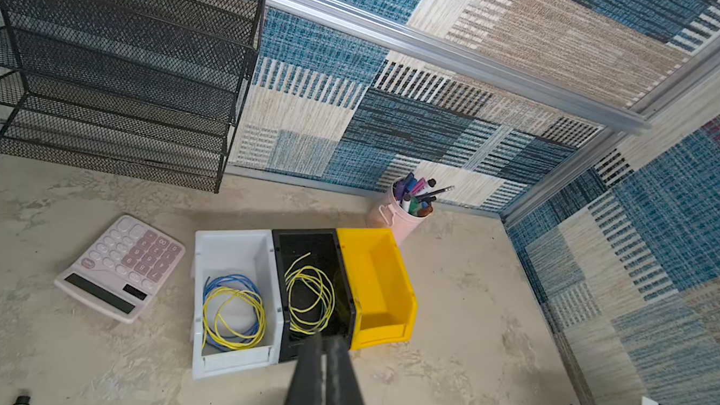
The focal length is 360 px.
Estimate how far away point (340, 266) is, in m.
0.617
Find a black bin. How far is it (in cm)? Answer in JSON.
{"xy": [305, 240], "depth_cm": 63.6}
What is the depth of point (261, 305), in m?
0.578
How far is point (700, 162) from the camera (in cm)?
65.6
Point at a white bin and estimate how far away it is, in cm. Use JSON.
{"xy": [230, 251], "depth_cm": 60.1}
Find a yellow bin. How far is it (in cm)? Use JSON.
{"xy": [377, 274], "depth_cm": 72.1}
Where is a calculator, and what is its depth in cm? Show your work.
Location: (115, 278)
Edges: (91, 307), (149, 225)
Apparent size = √((149 - 91)² + (307 - 225)²) = 100 px
Real size ≈ 14.2 cm
Distance = focal length × real size / apparent size = 360 × 14.2 / 100 = 51.1 cm
